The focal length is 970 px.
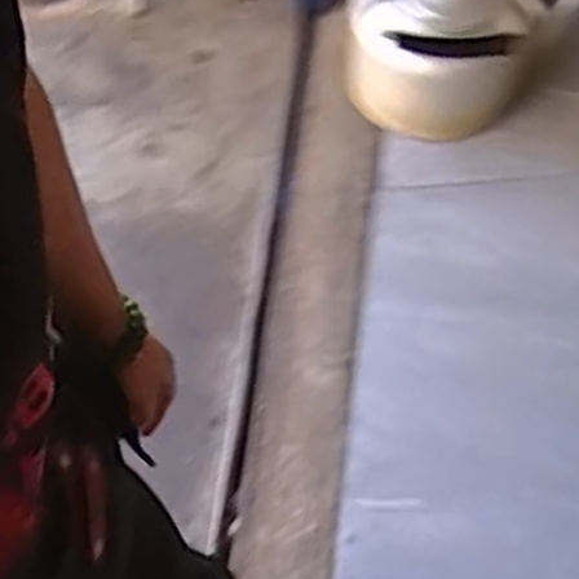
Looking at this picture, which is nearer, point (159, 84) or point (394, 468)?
point (394, 468)

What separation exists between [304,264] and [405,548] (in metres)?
0.46

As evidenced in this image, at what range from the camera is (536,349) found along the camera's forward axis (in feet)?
4.61

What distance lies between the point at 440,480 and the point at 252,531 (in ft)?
0.86

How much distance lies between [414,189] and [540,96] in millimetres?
273

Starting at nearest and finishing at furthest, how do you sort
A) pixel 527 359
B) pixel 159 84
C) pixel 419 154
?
pixel 527 359 < pixel 419 154 < pixel 159 84

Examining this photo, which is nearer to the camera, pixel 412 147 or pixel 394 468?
pixel 394 468

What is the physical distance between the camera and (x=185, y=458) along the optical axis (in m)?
1.35

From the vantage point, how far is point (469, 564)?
1261 millimetres

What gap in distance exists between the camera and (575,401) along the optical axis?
136.9cm

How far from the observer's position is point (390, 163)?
5.023 ft

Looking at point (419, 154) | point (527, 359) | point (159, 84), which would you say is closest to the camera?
point (527, 359)

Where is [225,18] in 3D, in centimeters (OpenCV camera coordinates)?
(-11.5, -48.9, 177.1)

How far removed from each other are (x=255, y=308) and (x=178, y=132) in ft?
1.21

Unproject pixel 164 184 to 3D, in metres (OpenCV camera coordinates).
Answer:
(-0.205, -0.173, 1.618)

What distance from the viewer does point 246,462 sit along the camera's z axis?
1.37 metres

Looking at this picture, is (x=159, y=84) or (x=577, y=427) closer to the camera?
(x=577, y=427)

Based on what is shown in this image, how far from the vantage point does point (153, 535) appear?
0.73 m

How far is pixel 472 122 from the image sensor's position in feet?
5.22

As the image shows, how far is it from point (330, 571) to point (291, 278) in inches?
17.78

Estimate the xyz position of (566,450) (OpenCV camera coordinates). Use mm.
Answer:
(386, 224, 1331)

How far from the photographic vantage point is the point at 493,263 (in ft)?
4.78

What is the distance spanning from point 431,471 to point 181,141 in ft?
2.34
